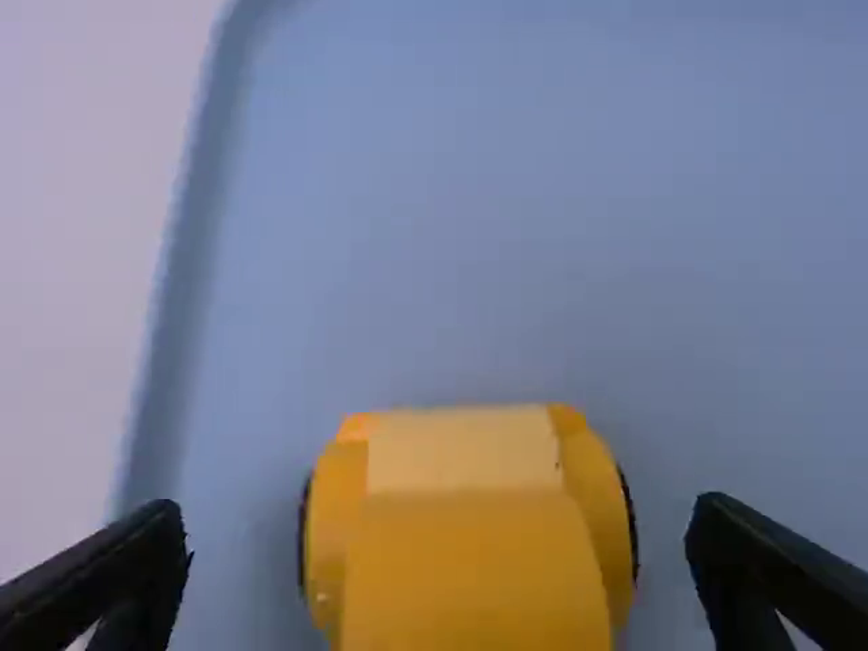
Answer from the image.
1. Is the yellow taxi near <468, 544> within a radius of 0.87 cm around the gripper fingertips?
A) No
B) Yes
A
